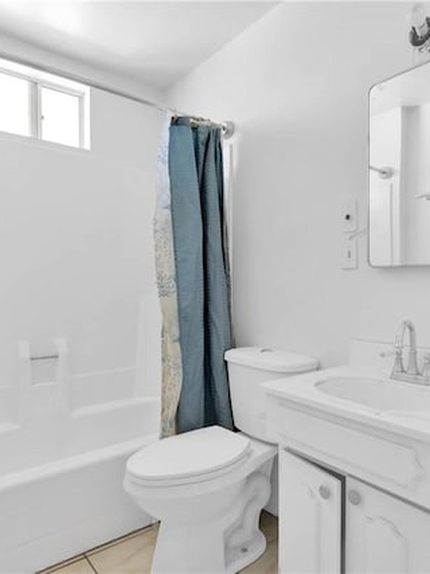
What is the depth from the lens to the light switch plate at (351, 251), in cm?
159.0
